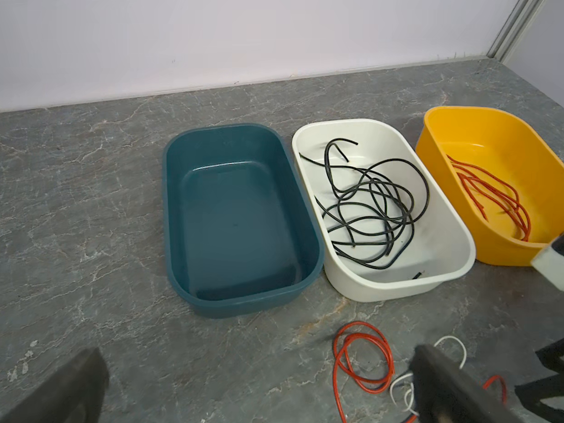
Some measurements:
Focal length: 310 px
from the fingertips, is the blue tub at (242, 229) under 58 cm away
Yes.
Tell me which way, left or right, the TCP should go for the white bin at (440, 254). Tell me briefly.
Looks like right.
Along the gripper's pointing direction, would the white bin lie beyond a 30 cm advance?
No.
